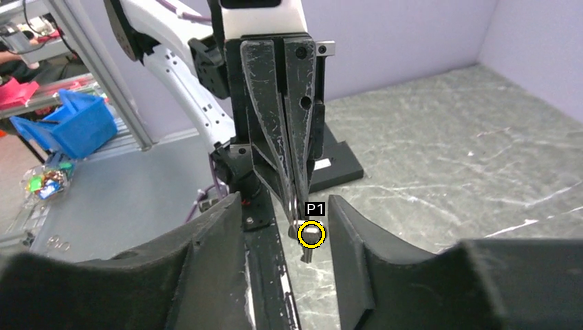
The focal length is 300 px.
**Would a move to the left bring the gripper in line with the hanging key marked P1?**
No

